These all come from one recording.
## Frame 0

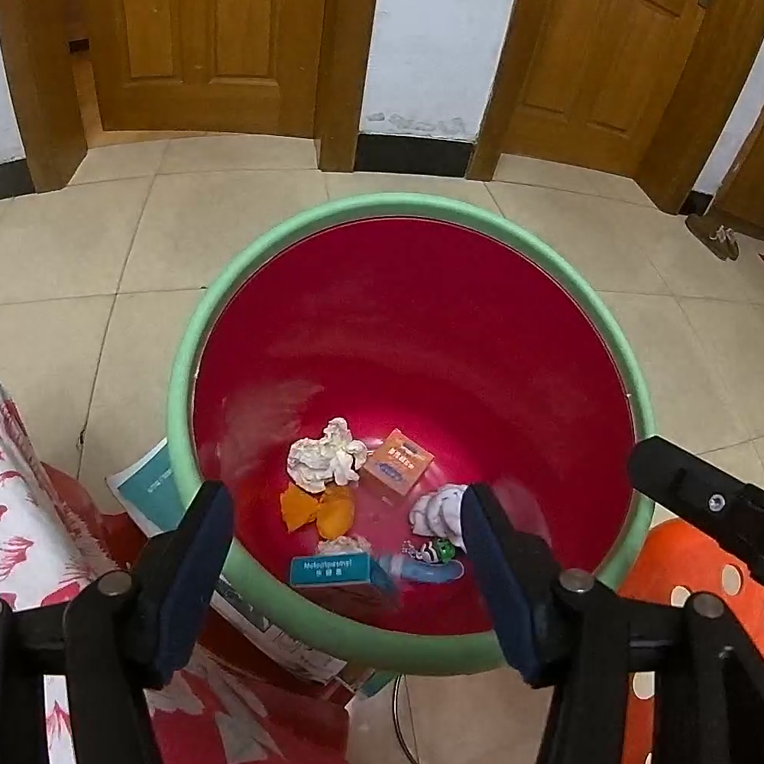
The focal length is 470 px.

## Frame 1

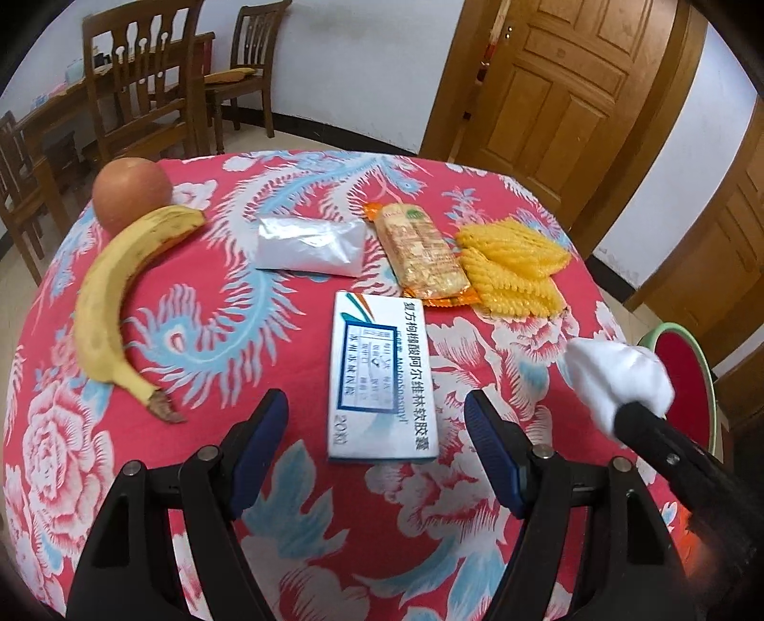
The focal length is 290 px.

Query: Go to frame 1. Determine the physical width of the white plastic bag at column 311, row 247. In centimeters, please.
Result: 3.3
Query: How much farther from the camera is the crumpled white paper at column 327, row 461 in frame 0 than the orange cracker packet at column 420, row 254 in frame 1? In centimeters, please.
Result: 21.5
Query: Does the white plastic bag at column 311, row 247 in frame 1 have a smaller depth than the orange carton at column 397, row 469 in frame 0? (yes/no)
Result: Yes
